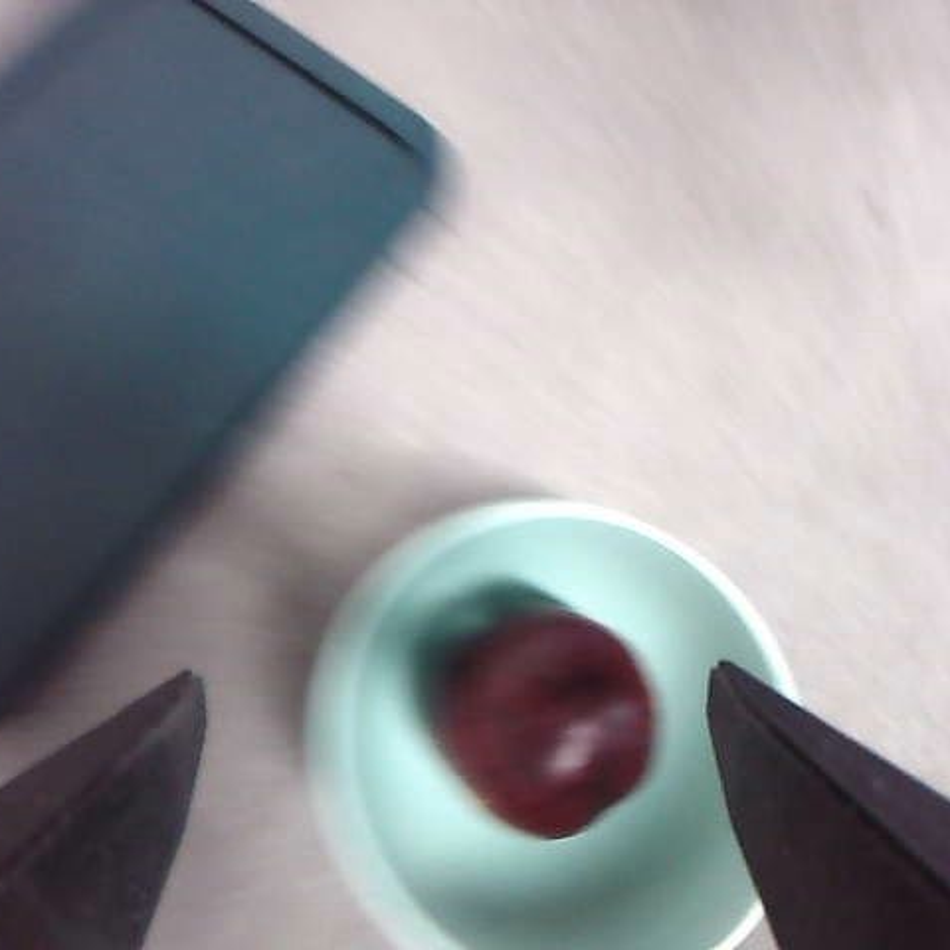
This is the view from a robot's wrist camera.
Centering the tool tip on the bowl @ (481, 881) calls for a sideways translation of 5 millimetres to the right.
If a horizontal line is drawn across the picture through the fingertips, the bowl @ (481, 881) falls below it.
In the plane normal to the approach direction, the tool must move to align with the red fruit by 20 millimetres to the right and 62 millimetres down.
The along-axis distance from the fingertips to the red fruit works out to 86 millimetres.
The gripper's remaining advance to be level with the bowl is 96 millimetres.
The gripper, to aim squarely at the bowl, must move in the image down.
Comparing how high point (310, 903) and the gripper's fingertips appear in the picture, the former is lower.
